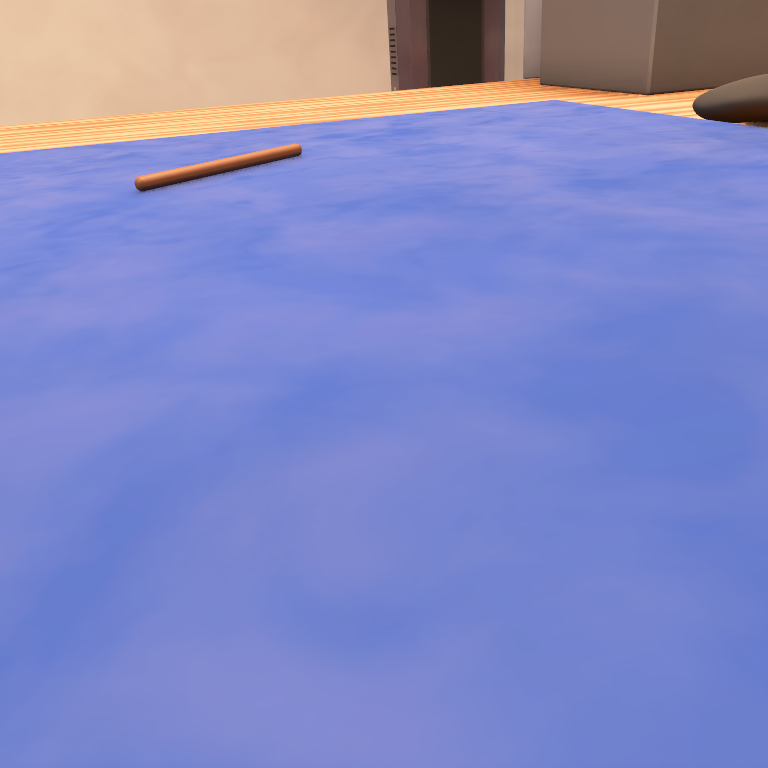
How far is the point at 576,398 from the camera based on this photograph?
0.130 meters

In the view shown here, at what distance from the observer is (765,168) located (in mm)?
302

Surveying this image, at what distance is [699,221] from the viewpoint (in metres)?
0.233

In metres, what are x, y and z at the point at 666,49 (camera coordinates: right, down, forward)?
(0.261, -0.309, 0.661)

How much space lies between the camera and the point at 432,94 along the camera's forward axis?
0.841 m

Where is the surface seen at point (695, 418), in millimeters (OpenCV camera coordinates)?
(52, 6, 121)

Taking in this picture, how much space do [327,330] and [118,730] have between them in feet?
0.351

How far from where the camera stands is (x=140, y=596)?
90 mm

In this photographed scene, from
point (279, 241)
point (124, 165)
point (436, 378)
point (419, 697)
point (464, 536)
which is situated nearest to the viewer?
point (419, 697)

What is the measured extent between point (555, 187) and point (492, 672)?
0.252m

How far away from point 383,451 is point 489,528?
0.026 m

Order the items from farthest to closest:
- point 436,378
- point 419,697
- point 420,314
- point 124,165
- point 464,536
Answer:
point 124,165 → point 420,314 → point 436,378 → point 464,536 → point 419,697

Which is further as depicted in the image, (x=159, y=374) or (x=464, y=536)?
(x=159, y=374)

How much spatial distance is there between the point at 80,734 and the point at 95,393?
0.084 m

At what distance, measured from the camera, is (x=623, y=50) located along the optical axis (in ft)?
2.285

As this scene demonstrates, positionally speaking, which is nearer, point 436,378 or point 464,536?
point 464,536

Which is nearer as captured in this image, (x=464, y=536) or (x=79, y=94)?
(x=464, y=536)

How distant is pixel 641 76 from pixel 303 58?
8.010ft

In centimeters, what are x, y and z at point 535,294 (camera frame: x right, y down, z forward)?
(3.8, -2.3, 18.0)

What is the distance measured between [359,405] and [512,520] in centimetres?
4.3

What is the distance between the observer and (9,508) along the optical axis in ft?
0.359

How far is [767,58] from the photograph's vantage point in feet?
2.275

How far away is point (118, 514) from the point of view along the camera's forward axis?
0.349 ft
